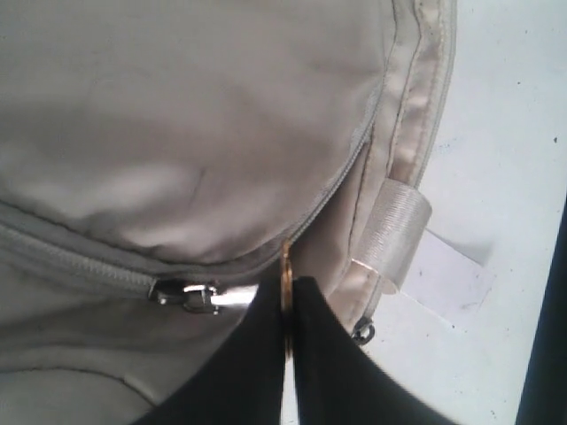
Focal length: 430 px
Is the distance from the camera to pixel column 281, row 315 smaller than the distance from the camera to pixel column 224, row 379? (Y/N)
Answer: N.
Is the distance from the camera to pixel column 309, row 312 smaller than the distance from the camera to pixel column 398, row 322? (Y/N)
Answer: Y.
Is the distance from the camera to pixel column 462, row 350 smaller than the distance from the camera to pixel column 320, row 312? (Y/N)
Answer: N.
Give me the range from the camera to pixel column 406, row 305. Measure in m.
Answer: 0.308 meters.
